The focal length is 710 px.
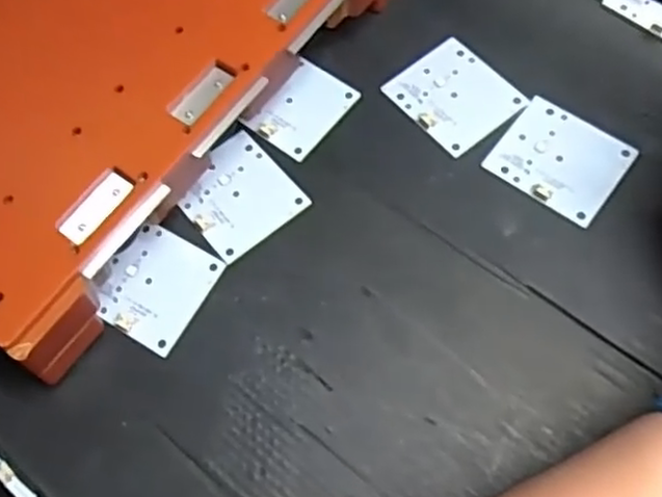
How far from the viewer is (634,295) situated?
0.280m

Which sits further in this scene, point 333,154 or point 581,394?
point 333,154

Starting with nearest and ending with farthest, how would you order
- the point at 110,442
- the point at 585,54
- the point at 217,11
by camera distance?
the point at 110,442 → the point at 217,11 → the point at 585,54

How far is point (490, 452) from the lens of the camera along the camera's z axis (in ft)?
0.847

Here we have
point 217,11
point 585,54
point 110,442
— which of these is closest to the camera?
point 110,442

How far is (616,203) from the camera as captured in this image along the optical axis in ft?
0.967

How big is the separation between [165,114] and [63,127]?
39 mm

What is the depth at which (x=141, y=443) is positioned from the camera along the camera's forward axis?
0.255 metres

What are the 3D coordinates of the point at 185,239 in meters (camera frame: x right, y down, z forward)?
(-0.059, -0.004, 0.283)

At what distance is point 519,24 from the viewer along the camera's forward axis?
0.330 metres

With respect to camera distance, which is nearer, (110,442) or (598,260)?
(110,442)

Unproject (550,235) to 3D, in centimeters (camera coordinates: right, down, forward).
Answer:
(8.5, -0.6, 29.0)

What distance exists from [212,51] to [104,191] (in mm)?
72

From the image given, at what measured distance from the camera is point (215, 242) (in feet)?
0.928

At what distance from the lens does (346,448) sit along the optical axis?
259 millimetres

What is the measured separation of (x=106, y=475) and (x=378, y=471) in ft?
0.314

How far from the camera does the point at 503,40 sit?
1.072ft

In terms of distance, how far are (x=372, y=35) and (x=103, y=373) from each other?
19.1 cm

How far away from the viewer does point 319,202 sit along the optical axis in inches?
11.55

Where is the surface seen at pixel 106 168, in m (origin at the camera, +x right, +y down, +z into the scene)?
(-0.081, -0.029, 0.248)

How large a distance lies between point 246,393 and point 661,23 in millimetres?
244

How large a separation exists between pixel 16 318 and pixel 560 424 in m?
0.191

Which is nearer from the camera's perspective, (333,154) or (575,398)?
(575,398)
